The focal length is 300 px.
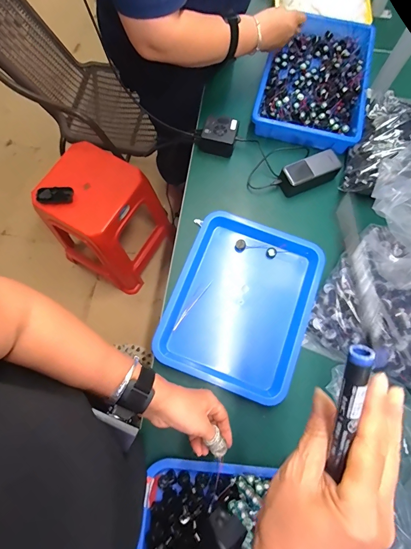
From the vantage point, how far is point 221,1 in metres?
0.630

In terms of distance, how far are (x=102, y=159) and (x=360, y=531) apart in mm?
1108

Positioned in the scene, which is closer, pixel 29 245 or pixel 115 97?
pixel 115 97

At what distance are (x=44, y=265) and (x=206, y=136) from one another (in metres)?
1.081

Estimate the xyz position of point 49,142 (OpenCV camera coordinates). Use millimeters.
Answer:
(-837, -709, 1609)

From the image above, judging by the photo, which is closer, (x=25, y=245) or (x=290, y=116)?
(x=290, y=116)

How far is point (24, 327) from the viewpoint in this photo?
0.300 metres

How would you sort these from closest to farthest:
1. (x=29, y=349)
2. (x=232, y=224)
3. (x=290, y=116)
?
1. (x=29, y=349)
2. (x=232, y=224)
3. (x=290, y=116)

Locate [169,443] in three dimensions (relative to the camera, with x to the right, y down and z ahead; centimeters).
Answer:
(-6.4, 30.4, 54.0)

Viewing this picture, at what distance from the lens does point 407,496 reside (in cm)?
49.4

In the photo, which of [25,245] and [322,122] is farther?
[25,245]

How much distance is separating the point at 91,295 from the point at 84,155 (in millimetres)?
606

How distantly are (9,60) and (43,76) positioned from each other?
162 mm

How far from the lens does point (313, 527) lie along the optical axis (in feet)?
0.610

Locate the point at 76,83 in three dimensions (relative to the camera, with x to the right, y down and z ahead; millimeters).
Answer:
(-538, -798, 1252)

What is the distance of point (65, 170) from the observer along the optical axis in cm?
100.9

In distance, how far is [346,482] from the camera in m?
0.187

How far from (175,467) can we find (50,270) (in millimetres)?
1176

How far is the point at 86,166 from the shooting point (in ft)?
3.355

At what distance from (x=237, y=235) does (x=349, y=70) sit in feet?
1.637

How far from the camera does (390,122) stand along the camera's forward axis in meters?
0.628

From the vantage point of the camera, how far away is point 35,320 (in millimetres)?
305

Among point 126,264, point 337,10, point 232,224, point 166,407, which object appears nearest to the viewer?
point 166,407
